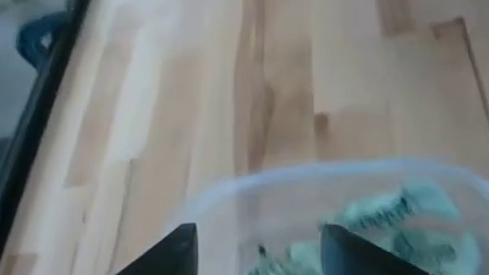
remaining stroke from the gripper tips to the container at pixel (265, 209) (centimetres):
10.8
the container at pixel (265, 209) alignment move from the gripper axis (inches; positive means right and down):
(+0.5, +1.6)
